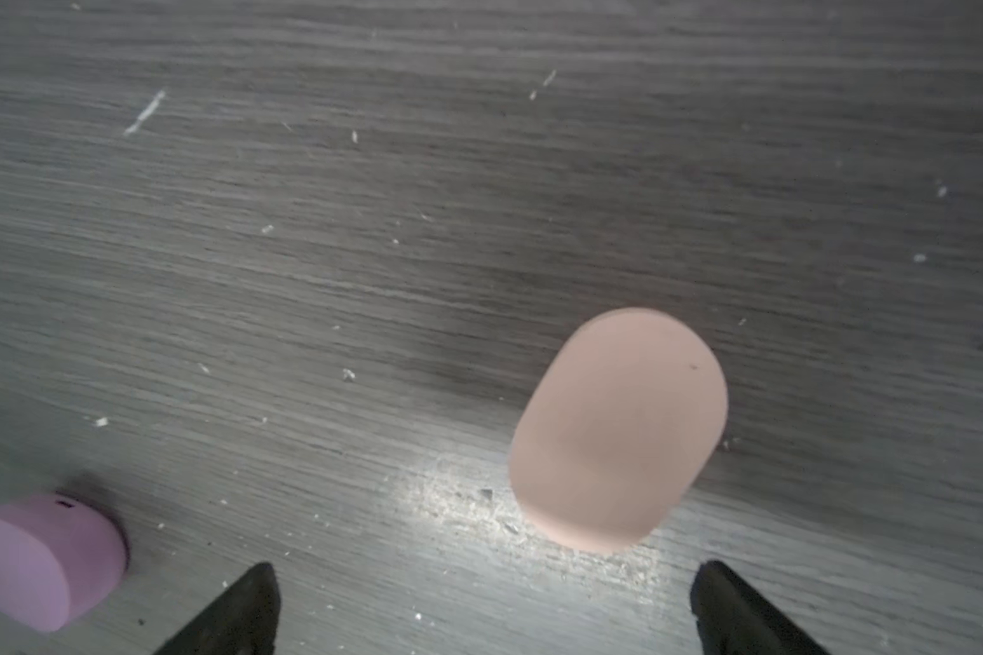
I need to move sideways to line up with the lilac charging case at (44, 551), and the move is 7 inches left.
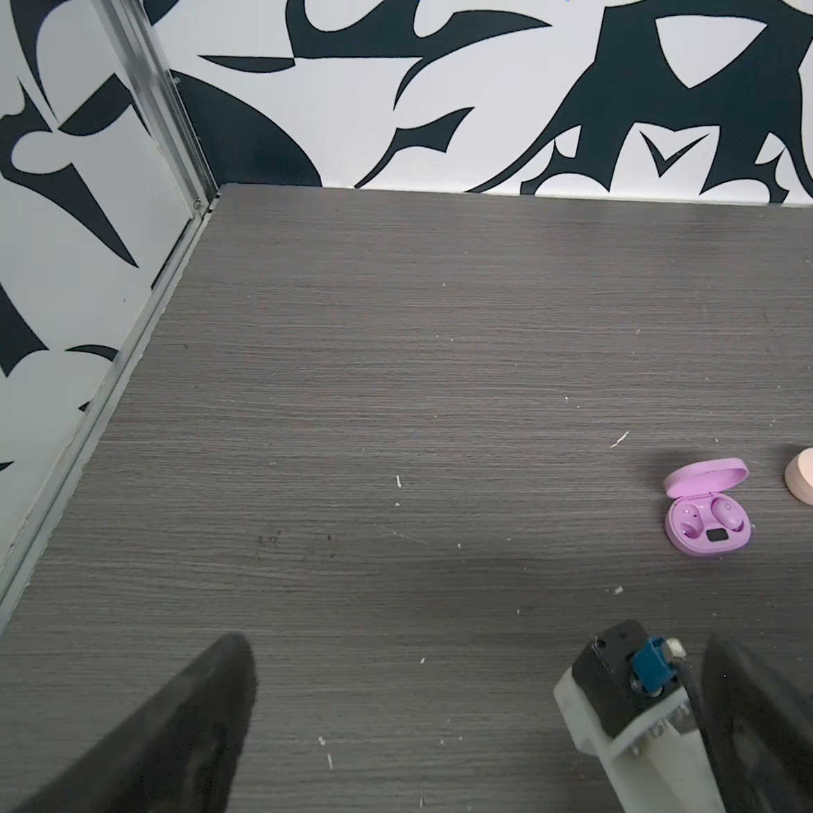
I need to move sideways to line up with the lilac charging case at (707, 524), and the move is 7 inches right.
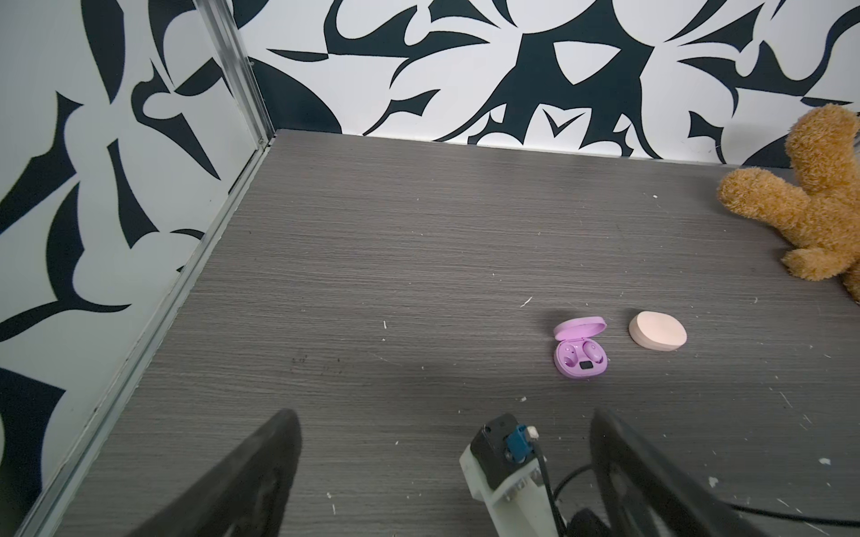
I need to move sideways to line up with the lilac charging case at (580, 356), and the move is 7 inches right.
